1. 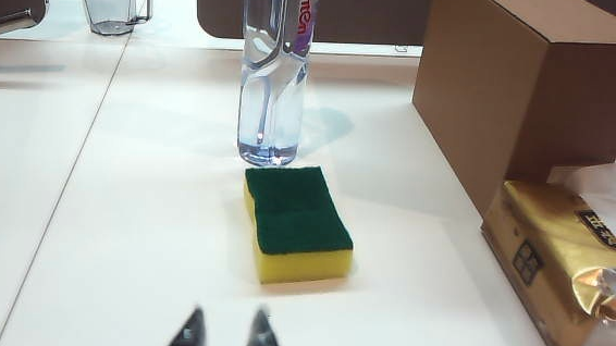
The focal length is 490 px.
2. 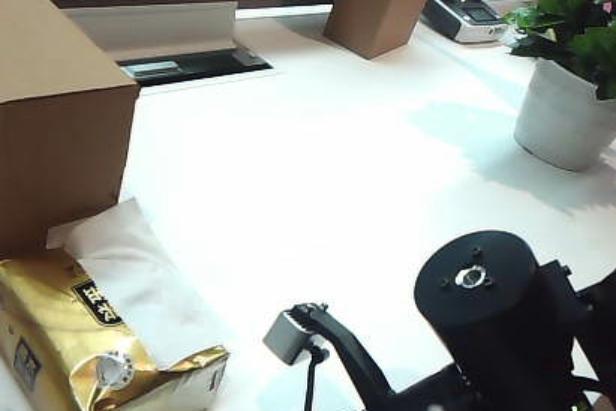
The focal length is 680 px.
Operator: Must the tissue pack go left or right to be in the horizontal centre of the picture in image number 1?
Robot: left
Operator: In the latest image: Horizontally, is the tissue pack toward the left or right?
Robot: left
